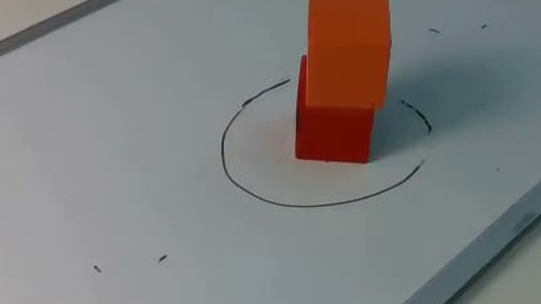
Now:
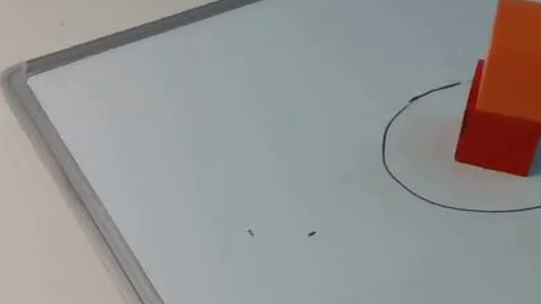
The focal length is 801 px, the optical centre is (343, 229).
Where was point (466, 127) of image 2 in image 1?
[301, 125]
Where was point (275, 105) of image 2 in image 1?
[103, 131]
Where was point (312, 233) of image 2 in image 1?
[162, 258]
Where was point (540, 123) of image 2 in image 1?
[370, 110]
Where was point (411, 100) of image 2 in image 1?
[244, 104]
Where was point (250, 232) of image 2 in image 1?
[96, 268]
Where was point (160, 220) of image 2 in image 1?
out of view
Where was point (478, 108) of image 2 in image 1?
[308, 104]
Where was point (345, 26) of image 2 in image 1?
[163, 39]
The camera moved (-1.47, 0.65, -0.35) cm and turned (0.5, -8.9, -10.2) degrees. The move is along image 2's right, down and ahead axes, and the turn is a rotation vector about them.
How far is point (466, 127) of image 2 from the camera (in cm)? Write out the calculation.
Match in image 1: (301, 125)
Lens distortion: small
Corrected for the turn = (301, 125) rotated by (-0.5, 8.9, 10.2) degrees = (444, 137)
Parallax in x = 444 - 466 = -22 px
Pixels from centre = 444 - 343 = 101 px
Depth = (focal length * move right - pixels from centre * move ahead) / parallax = (801 * (-1.47) - 101 * (-0.35)) / (-22) = (-1177.47 - (-35.35)) / (-22) = -1142.12 / (-22) = 51.9 cm
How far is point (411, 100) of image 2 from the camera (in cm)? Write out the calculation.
Match in image 1: (244, 104)
Lens distortion: small
Corrected for the turn = (244, 104) rotated by (-0.5, 8.9, 10.2) degrees = (391, 107)
Parallax in x = 391 - 411 = -20 px
Pixels from centre = 391 - 343 = 48 px
Depth = (focal length * move right - pixels from centre * move ahead) / parallax = (801 * (-1.47) - 48 * (-0.35)) / (-20) = (-1177.47 - (-16.8)) / (-20) = -1160.67 / (-20) = 58.0 cm
